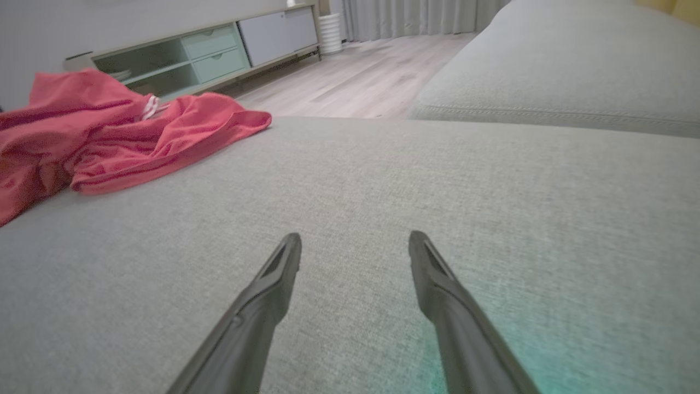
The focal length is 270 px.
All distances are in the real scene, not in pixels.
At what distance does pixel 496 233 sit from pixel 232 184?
19.5 cm

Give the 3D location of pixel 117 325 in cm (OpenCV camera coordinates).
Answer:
(-12.0, 5.5, 13.5)

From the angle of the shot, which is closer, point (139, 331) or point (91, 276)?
point (139, 331)

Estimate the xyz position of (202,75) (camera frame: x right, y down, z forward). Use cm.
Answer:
(-103.6, -100.5, 185.4)

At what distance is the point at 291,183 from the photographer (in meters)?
0.21

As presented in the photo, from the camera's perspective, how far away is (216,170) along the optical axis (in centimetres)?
24.8

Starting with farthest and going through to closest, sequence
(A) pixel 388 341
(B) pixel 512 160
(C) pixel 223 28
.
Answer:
(C) pixel 223 28 > (B) pixel 512 160 > (A) pixel 388 341

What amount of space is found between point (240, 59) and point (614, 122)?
2370mm

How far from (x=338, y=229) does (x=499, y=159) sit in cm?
12.7

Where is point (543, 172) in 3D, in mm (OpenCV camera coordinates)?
(123, -30, 170)

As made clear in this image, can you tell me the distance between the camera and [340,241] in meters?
0.15

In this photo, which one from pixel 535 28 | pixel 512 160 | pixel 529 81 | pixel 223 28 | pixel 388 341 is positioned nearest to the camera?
pixel 388 341

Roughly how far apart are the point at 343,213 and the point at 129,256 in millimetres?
144

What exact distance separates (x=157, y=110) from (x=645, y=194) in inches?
20.01

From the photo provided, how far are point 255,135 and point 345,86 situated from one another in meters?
1.78

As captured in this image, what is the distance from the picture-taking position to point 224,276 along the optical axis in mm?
145

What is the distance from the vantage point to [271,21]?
217.4 cm

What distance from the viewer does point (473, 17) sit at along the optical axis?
281.1cm

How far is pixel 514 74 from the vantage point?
41.4 cm

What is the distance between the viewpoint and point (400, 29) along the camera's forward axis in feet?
10.59

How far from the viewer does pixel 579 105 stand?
1.126ft

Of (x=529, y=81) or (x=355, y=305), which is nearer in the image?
(x=355, y=305)
